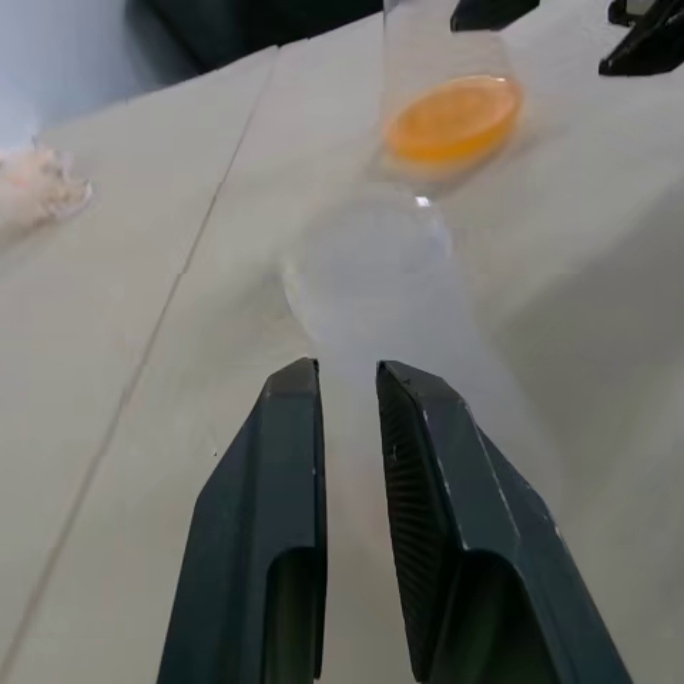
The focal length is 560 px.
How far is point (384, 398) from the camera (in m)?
0.090
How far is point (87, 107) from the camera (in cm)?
87.6
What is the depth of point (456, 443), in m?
0.068
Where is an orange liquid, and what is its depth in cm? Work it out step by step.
Location: (465, 117)
Opposite edges: (387, 140), (520, 100)
Span in pixels = √((520 - 387)² + (140 - 100)²) = 139 px
Physical span ≈ 9.6 cm
Distance = focal length × physical span / span in pixels = 560 × 9.6 / 139 = 38.7 cm
